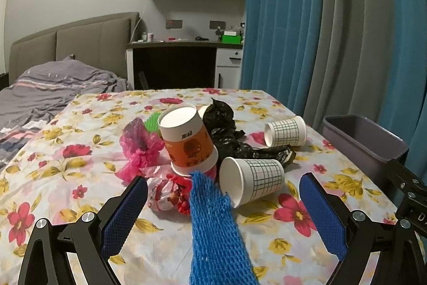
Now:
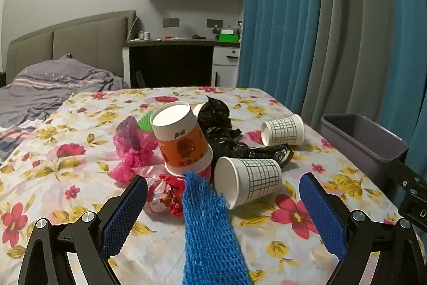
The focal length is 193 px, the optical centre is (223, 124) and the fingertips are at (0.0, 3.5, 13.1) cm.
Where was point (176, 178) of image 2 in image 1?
[182, 178]
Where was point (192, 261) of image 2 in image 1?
[199, 256]
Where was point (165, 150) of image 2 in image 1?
[172, 151]
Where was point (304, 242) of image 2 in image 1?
[305, 239]
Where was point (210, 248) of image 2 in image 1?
[216, 244]
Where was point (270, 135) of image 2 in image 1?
[273, 136]
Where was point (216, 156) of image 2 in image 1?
[220, 156]
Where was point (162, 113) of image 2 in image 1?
[169, 115]
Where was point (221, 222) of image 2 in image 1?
[226, 220]
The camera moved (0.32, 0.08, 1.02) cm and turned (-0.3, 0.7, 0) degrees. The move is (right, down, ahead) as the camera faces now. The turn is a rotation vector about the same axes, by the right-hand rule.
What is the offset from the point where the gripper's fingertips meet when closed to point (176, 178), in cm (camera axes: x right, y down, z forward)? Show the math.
Match in image 1: (182, 178)
Lens distortion: small
With the camera's turn undone = (182, 178) rotated by (0.3, -0.7, 0) degrees = (180, 177)
Shift in x = 180 - 176 = 4 px, too small to triangulate
Depth by eye ~ 22.4 cm
Right of the camera ~ -5.8 cm
Down from the camera ~ 6.7 cm
From the fingertips = (right, down, depth) - fingertips = (-5.8, 6.7, 22.4) - (0.0, 3.5, 13.1) = (-5.8, 3.2, 9.3) cm
If I closed now, would that point be between the fingertips? no
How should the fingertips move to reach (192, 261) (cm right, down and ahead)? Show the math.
Match in image 1: (199, 256)
Lens distortion: too large to triangulate
Depth by eye ~ 13.8 cm
Right of the camera ~ -2.8 cm
Down from the camera ~ 12.2 cm
From the fingertips = (right, down, depth) - fingertips = (-2.8, 12.2, 13.8) - (0.0, 3.5, 13.1) = (-2.8, 8.7, 0.7) cm
If I closed now, would that point be between the fingertips? no
